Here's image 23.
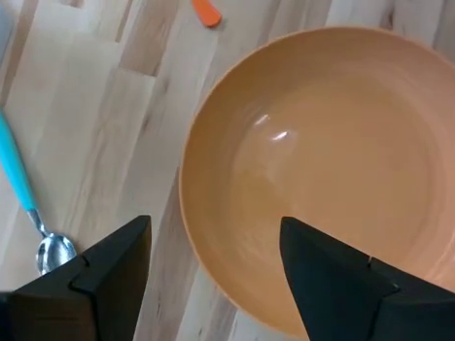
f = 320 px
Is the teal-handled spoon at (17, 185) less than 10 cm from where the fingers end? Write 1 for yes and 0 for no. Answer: 0
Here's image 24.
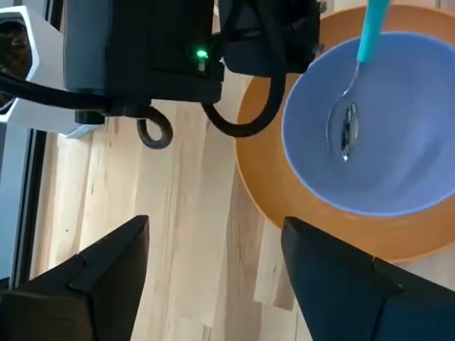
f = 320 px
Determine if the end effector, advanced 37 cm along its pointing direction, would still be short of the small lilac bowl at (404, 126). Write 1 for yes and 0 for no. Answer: 0
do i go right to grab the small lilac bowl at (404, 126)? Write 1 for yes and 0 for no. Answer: 1
